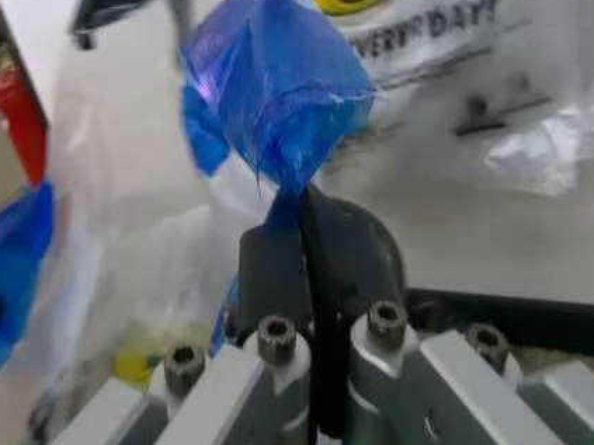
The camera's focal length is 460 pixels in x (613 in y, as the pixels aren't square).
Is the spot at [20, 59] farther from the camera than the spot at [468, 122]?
yes
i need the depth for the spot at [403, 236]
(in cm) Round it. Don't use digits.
sixty centimetres
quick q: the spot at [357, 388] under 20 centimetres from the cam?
yes
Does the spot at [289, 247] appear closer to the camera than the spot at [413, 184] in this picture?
yes
